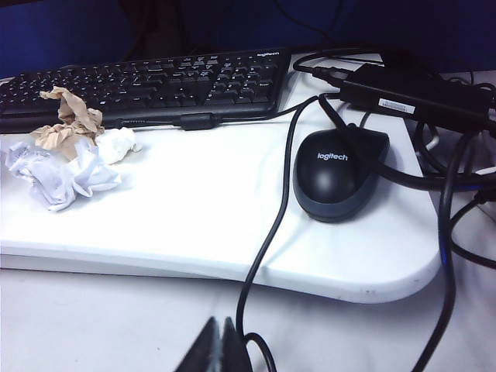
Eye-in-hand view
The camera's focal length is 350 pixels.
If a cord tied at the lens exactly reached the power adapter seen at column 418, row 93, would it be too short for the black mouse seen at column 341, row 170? No.
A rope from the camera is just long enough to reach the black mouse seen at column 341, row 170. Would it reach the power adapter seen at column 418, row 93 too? No.
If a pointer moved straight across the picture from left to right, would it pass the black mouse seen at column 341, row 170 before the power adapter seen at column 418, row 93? Yes.
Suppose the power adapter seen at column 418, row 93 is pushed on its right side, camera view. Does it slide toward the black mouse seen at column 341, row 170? Yes.
